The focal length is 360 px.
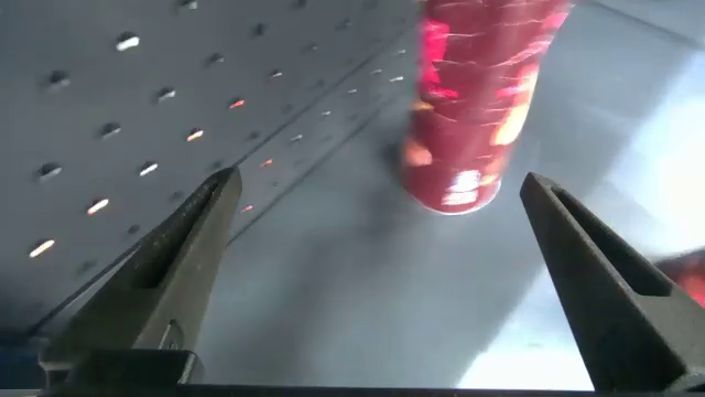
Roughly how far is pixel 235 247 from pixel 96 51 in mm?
138

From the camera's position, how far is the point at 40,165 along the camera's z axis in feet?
0.37

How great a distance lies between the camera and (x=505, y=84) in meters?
0.13

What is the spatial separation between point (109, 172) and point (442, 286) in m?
0.17

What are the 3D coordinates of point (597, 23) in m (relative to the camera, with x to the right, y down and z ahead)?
(0.217, -0.159, 0.326)

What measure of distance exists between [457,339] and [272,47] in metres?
0.17

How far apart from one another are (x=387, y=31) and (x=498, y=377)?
206 millimetres

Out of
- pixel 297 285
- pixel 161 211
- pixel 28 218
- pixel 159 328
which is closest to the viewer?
pixel 159 328

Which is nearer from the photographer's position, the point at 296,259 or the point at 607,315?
the point at 607,315

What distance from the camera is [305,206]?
233 millimetres

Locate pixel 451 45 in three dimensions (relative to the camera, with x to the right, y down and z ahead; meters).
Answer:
(0.032, -0.053, 0.124)

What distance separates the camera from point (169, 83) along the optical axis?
128 millimetres

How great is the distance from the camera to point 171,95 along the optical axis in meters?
0.13

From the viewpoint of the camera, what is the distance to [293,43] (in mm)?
165

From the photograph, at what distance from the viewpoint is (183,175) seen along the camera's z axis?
0.517 ft

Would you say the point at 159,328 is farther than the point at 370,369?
No

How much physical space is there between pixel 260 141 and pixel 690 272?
0.25 metres

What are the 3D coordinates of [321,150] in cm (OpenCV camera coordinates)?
(-2.3, -3.3, 24.0)

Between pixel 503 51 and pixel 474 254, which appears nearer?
pixel 503 51

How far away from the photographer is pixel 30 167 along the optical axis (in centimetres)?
10.9

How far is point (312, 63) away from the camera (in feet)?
0.60

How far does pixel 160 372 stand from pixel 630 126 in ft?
1.05

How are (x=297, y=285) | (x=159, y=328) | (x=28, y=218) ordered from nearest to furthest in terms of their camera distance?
1. (x=159, y=328)
2. (x=28, y=218)
3. (x=297, y=285)
